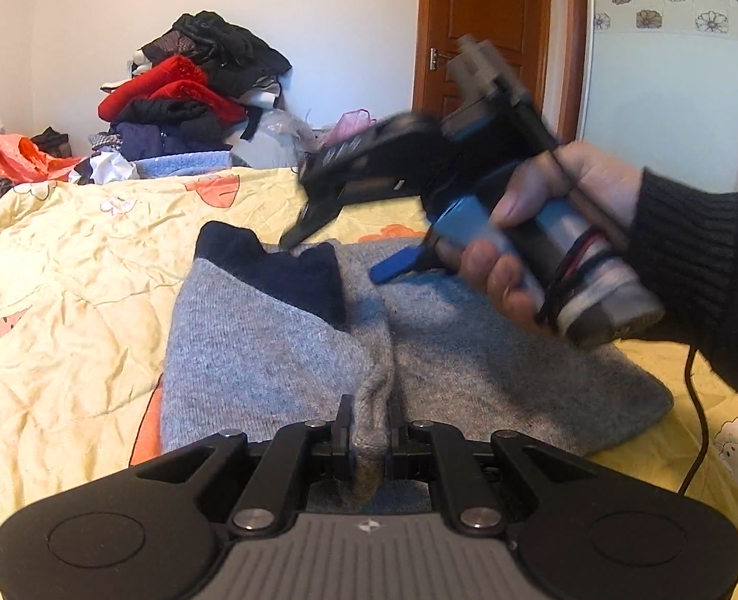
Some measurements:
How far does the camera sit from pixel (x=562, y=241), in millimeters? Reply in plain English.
From the lens, pixel (x=562, y=241) is about 163 millimeters away.
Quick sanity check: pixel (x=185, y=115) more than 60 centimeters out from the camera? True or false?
True.
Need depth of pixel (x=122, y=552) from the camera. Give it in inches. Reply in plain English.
In camera coordinates, pixel (x=122, y=552) has a depth of 1.6 inches.
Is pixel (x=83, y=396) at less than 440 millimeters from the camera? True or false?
True.
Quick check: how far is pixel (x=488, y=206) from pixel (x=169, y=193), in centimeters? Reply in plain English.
From pixel (x=488, y=206) to pixel (x=169, y=193) it is 51.2 centimeters.
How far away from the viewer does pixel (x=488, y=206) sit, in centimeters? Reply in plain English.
From where the picture was taken, pixel (x=488, y=206) is about 20.0 centimeters away.
